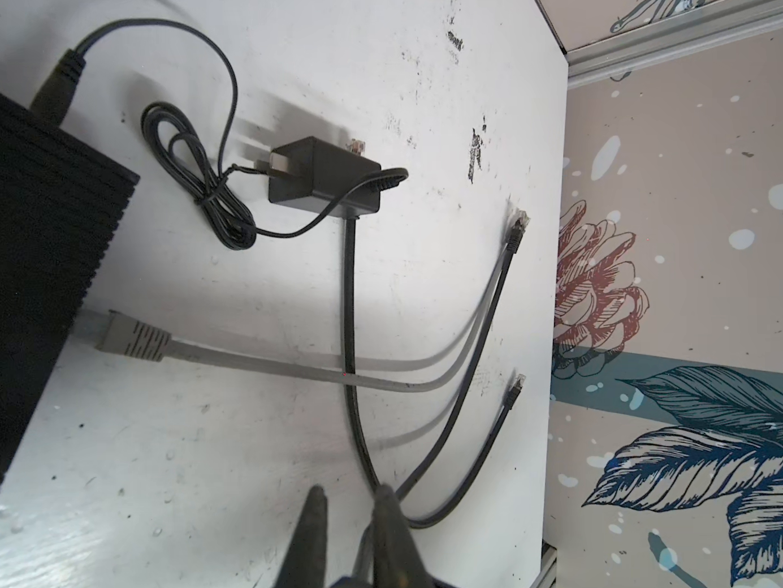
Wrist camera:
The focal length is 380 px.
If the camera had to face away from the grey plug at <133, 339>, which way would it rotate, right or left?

right

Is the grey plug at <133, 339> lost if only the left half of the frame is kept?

no

